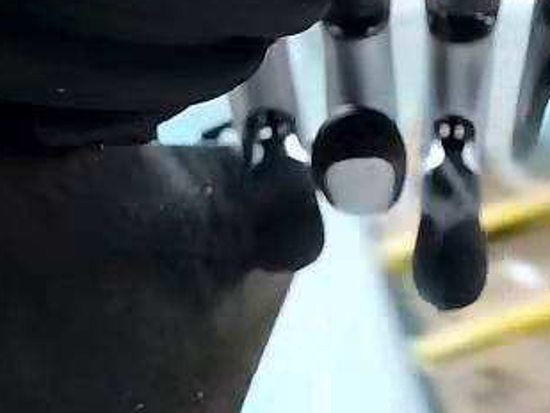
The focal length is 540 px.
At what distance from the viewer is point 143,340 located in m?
0.076

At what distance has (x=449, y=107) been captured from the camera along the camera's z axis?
0.363 ft

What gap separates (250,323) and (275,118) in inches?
1.67

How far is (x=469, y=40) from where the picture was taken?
10.6cm

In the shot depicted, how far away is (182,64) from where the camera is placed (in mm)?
71

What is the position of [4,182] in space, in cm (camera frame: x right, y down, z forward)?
(-3.0, -0.3, 6.8)

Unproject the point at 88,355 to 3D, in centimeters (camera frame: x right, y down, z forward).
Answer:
(-2.2, 1.8, 6.9)

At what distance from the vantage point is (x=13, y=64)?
6.2 centimetres

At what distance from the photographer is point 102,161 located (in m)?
0.083

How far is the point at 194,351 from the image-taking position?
0.279ft

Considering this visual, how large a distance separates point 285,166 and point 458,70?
43mm

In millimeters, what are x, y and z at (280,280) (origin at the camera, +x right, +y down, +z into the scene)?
(1, 15, 113)

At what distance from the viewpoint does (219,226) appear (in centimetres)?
9.8

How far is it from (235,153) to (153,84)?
4.8cm

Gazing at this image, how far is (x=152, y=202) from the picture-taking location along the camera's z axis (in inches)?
3.39
